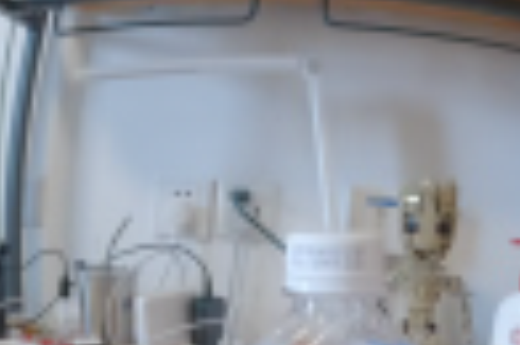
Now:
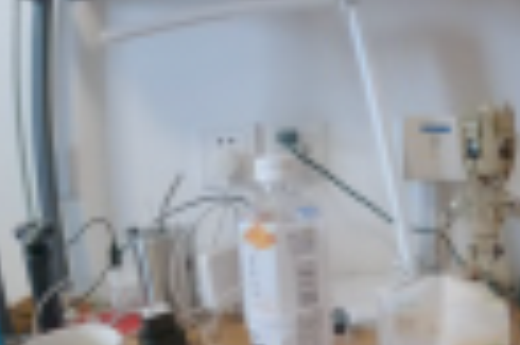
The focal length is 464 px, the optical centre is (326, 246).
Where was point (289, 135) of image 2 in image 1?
[240, 194]
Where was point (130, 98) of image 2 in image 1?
[99, 137]
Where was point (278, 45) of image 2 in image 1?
[243, 105]
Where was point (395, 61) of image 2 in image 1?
[353, 131]
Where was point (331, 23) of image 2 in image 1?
[293, 88]
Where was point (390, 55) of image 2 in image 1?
[348, 126]
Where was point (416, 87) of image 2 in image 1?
[371, 159]
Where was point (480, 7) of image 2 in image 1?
[444, 85]
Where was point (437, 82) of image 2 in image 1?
[392, 156]
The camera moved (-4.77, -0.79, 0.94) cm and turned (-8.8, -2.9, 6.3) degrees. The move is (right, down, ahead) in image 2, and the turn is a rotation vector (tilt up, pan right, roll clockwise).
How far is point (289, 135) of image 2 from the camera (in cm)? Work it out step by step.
Same point in image 1: (240, 194)
Lens distortion: small
Without the rotation = (240, 194) rotated by (8.8, 2.9, -6.3) degrees = (253, 130)
Disparity in x = 253 - 289 = -36 px
Pixels from centre = 253 - 326 = -73 px
Depth = (focal length * move right - pixels from centre * move ahead) / disparity = (464 * (-4.77) - (-73) * 0.94) / (-36) = (-2213.28 - (-68.62)) / (-36) = -2144.66 / (-36) = 59.6 cm
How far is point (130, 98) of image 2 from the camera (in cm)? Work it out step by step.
Same point in image 1: (99, 137)
Lens distortion: too large to triangulate
Estimated depth ~ 60.2 cm
